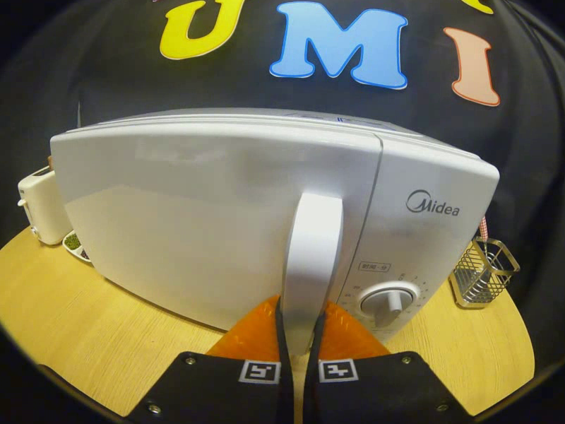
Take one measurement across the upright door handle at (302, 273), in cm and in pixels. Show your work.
True size ~ 2.0 cm
Endpoints: (285, 270), (331, 280)
Size in pixels = sqrt((331 - 285)**2 + (280 - 270)**2) = 47 px
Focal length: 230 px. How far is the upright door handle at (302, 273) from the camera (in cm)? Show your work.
Distance = focal length * true size / size in pixels = 230 * 2.0 / 47 = 9.8 cm
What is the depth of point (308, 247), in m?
0.092
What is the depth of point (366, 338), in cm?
9.0
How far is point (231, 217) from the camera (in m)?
0.121
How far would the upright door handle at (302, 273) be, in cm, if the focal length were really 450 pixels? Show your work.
Distance = focal length * true size / size in pixels = 450 * 2.0 / 47 = 19.1 cm
